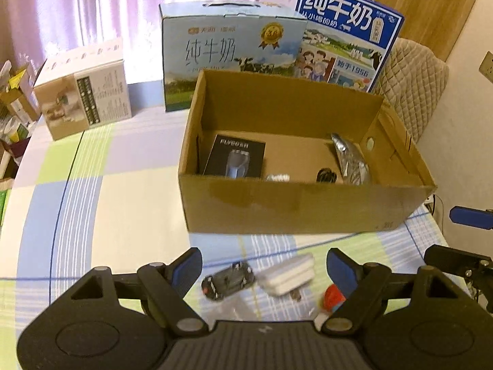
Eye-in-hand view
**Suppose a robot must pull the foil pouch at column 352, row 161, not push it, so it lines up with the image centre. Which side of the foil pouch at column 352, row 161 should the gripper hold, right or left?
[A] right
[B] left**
B

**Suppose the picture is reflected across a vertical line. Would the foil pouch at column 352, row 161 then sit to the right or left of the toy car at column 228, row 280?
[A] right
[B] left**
B

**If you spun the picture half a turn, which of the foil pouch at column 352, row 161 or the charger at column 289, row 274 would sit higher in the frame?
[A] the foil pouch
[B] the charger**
B

